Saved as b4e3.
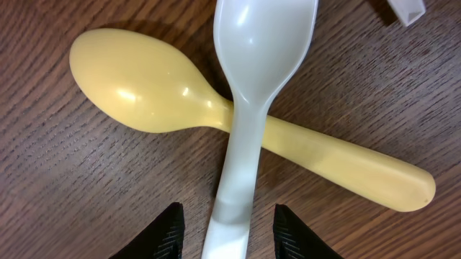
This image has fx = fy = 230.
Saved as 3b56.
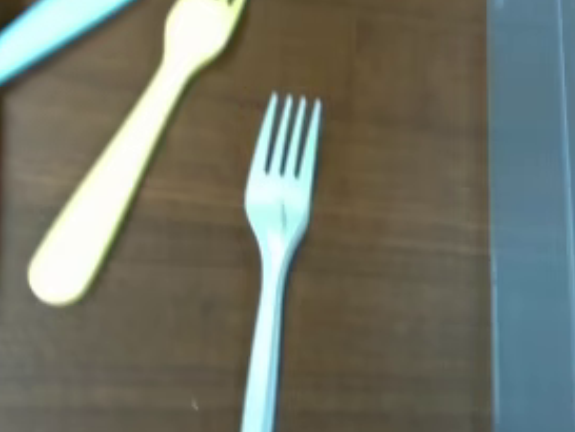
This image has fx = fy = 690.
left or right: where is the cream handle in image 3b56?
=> left
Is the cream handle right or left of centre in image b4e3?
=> right
